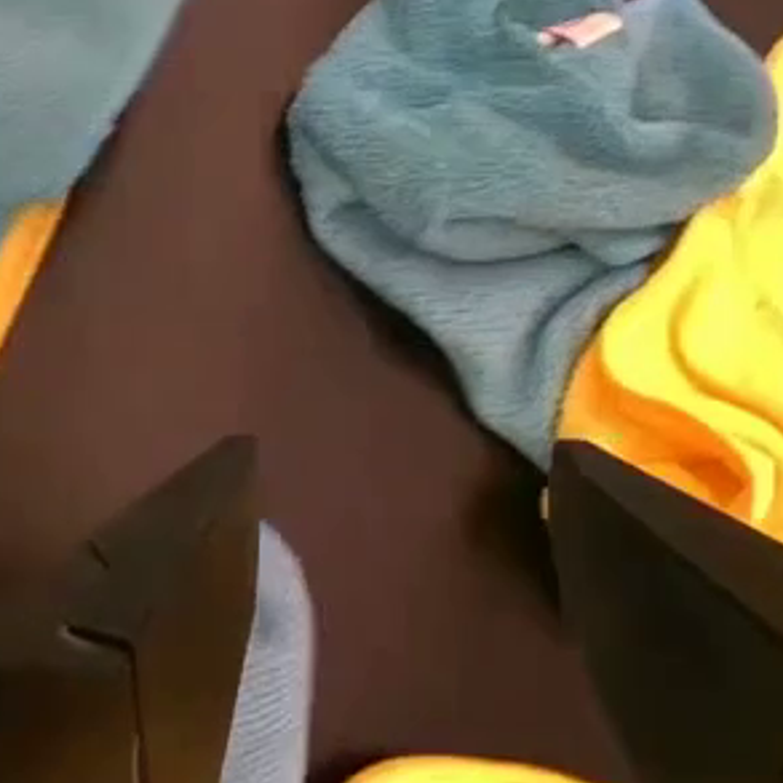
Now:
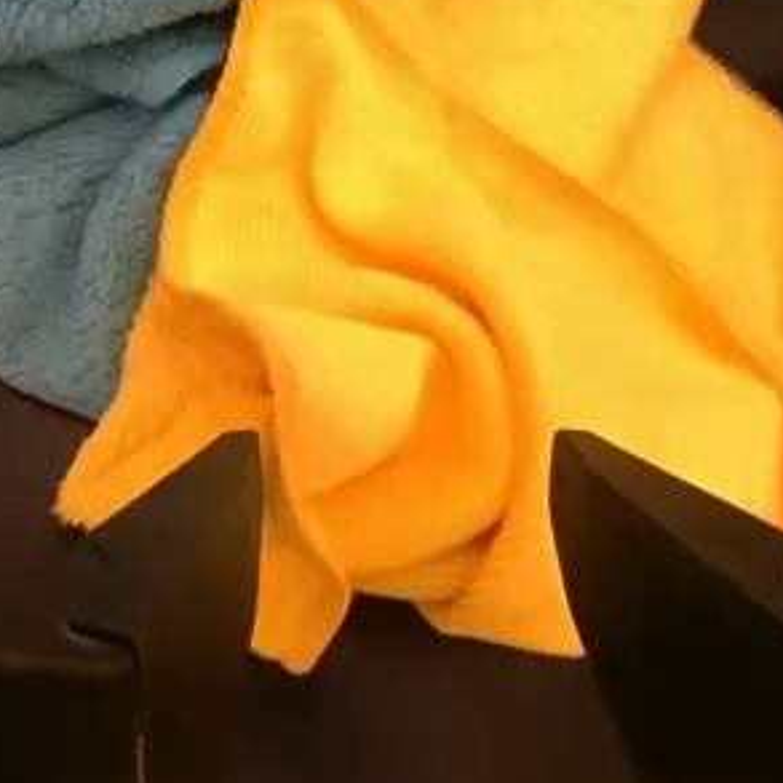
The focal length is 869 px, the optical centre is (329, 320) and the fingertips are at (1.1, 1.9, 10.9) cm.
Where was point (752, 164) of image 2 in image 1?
out of view
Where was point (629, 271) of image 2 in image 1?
out of view
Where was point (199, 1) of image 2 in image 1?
[673, 217]
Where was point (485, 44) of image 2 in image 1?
[778, 259]
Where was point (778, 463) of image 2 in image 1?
out of view
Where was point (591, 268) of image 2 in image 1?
out of view
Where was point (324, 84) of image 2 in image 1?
[703, 273]
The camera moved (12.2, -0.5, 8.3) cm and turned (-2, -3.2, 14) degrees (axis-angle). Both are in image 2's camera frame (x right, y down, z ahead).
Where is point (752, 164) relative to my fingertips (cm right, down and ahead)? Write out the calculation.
In image 1: out of view, so can't triangulate
Estimated depth: about 22.0 cm
Right of the camera = (x - centre x) * depth / focal length = (752 - 329) * 22.0 / 869 = 10.7 cm
Down from the camera = (y - centre y) * depth / focal length = (164 - 320) * 22.0 / 869 = -3.9 cm
Offset = (right, down, depth) - fingertips = (10.7, -3.9, 22.0) - (1.1, 1.9, 10.9) = (9.6, -5.8, 11.1) cm
Between the fingers? no
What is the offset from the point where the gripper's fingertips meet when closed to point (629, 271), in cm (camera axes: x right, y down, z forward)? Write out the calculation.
In image 1: out of view, so can't triangulate
Estimated depth: about 17.2 cm
Right of the camera = (x - centre x) * depth / focal length = (629 - 329) * 17.2 / 869 = 5.9 cm
Down from the camera = (y - centre y) * depth / focal length = (271 - 320) * 17.2 / 869 = -1.0 cm
Offset = (right, down, depth) - fingertips = (5.9, -1.0, 17.2) - (1.1, 1.9, 10.9) = (4.8, -2.9, 6.3) cm
Between the fingers? no
